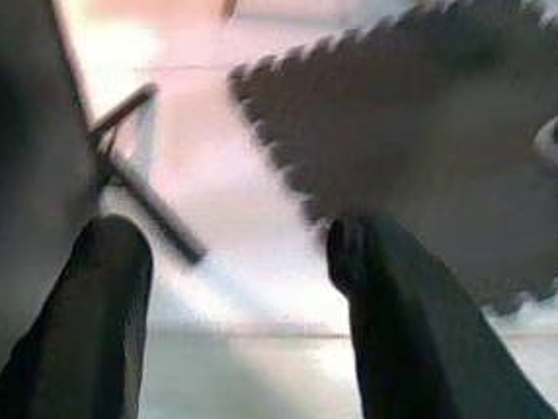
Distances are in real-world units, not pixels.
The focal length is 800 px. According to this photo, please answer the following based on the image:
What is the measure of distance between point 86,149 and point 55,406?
82.0cm

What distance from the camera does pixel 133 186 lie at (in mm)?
1011

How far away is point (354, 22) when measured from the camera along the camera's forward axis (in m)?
1.300

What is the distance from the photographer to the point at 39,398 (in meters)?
0.071

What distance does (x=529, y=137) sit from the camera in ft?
3.684

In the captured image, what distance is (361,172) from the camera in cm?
108.6

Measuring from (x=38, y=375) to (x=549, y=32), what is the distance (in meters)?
1.300

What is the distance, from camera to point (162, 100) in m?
1.191

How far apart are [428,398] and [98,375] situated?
30mm

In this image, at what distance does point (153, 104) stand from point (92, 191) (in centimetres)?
33.0

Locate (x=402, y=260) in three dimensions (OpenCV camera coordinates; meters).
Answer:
(0.013, 0.005, 0.088)

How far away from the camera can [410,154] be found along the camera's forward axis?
3.626 feet

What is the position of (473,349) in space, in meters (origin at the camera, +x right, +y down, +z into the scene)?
(0.018, 0.013, 0.078)

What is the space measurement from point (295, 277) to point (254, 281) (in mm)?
50

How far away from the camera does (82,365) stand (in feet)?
0.244

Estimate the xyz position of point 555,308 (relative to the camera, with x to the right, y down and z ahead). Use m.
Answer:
(0.316, 0.111, 0.978)

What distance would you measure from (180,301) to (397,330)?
2.978 ft

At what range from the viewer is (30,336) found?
79 mm
